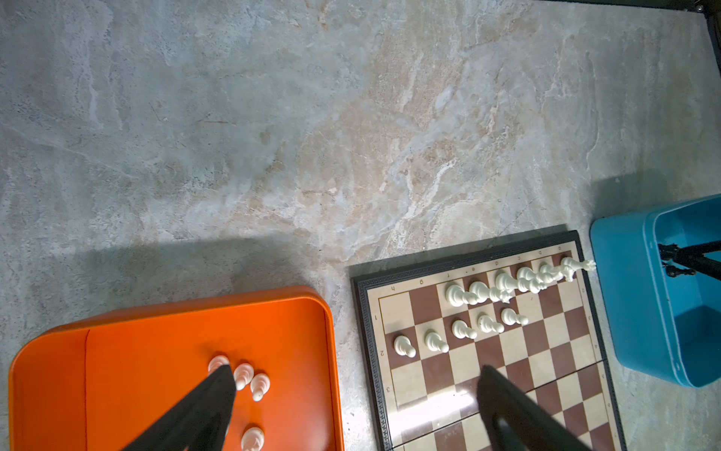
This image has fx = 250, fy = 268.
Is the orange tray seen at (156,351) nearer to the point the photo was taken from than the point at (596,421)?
Yep.
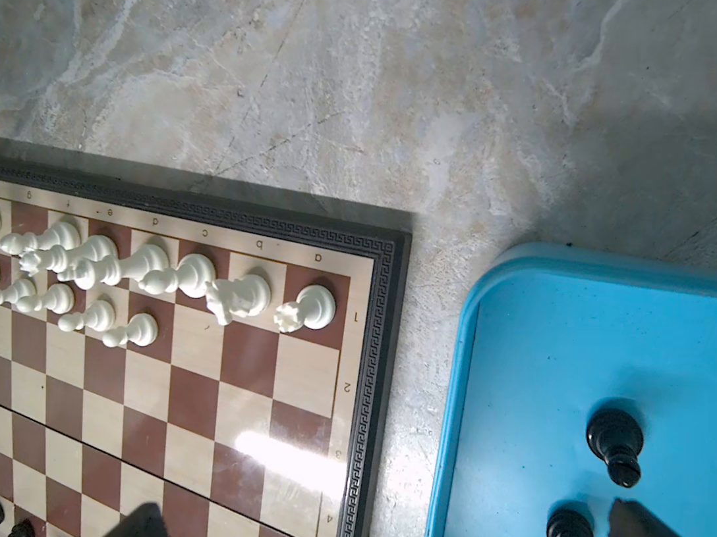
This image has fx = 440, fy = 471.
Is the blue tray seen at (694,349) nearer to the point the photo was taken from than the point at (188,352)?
Yep.
